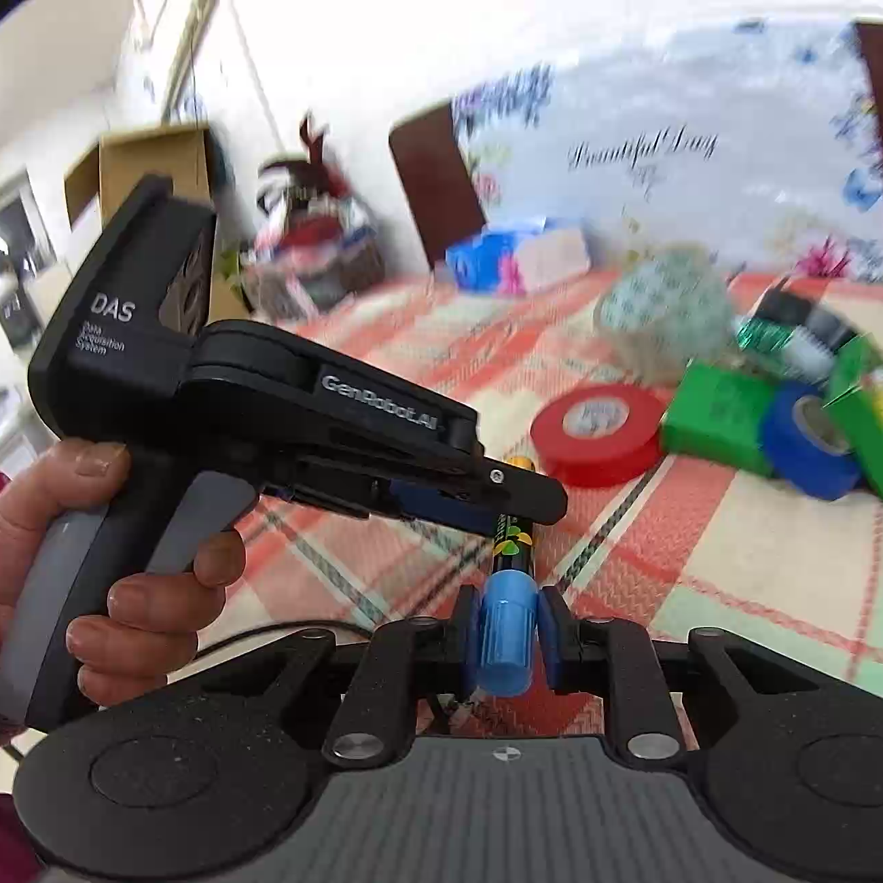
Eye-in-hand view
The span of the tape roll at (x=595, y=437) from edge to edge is 7 cm.
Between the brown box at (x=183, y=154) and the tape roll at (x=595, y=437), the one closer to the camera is the tape roll.
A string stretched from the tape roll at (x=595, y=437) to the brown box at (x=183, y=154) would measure 132 cm.
